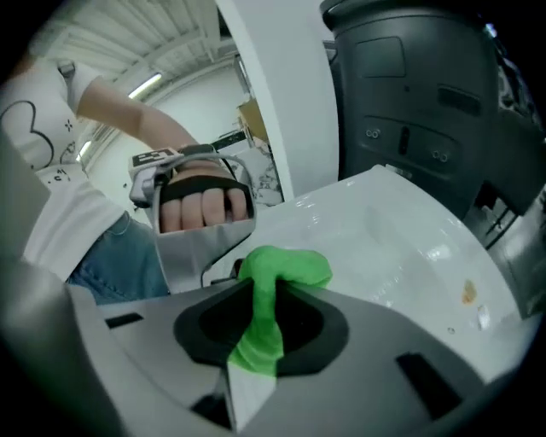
Distance of the spot at [299, 155] from camera < 20 centimeters?

No

what depth is the green cloth at pixel [287, 269] at
I need it in cm.

Roughly 9.9 centimeters

How far do you reckon the green cloth at pixel [287, 269] is from the spot at [231, 195], in cm?

Roughly 8.5 centimeters

At what distance from the camera does the spot at [308, 201] appear, in cm?

Roughly 26.3 centimeters

am i right that the spot at [299, 291] is further from camera than the spot at [231, 195]

No

